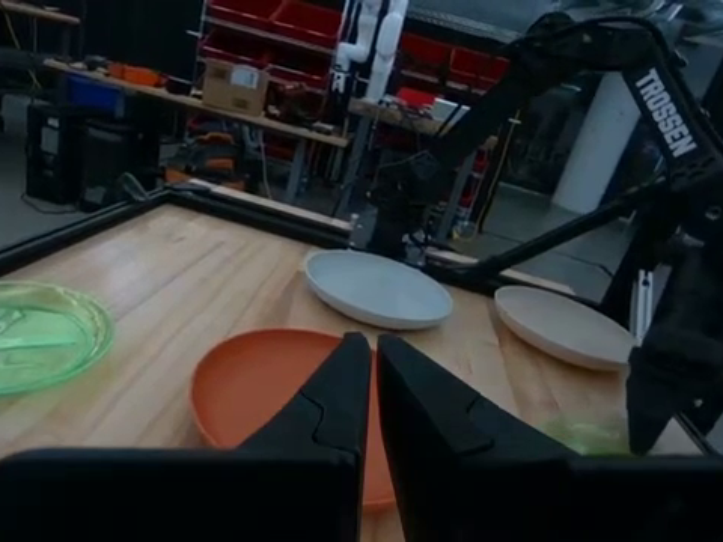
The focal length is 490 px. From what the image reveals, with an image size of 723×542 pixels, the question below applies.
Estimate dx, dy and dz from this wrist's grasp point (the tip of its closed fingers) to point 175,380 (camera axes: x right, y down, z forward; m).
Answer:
(-0.159, 0.071, 0.288)

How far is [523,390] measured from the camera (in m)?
0.540

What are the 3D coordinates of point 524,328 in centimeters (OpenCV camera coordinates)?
(21.0, 7.5, 64.1)

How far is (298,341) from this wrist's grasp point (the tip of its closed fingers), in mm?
358

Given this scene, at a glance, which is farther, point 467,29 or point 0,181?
point 467,29

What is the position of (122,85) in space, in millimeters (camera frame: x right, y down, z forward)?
(-1336, -1041, 2647)

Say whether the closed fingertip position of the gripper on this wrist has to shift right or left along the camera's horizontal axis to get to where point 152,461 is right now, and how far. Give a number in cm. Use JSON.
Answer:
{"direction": "left", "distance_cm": 1.9}

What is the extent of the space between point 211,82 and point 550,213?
11.572 ft

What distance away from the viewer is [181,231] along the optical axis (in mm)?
712

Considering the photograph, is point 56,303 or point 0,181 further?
point 0,181

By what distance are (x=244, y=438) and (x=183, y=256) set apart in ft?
1.163

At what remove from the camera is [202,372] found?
1.219 feet

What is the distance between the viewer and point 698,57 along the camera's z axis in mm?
4140

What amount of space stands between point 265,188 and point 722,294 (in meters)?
2.885

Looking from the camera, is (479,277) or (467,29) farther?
(467,29)

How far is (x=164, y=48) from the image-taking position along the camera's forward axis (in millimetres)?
3427

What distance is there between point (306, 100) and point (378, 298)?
7.809ft

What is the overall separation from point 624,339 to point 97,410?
2.144 feet

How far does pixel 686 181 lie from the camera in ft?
1.567

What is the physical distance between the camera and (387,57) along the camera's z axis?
2.521 m

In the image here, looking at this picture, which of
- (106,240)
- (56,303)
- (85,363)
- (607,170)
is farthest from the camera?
(607,170)

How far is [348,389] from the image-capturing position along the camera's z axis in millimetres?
76

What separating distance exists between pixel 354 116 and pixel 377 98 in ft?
0.752

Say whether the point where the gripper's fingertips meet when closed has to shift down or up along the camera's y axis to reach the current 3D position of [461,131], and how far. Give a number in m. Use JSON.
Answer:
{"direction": "up", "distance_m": 0.208}

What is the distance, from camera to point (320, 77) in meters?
3.370

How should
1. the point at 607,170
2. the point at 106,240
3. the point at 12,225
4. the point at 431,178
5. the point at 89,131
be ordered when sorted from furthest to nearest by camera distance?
1. the point at 607,170
2. the point at 89,131
3. the point at 12,225
4. the point at 431,178
5. the point at 106,240

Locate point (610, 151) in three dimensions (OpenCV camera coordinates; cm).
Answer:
(228.3, -110.0, 460.1)
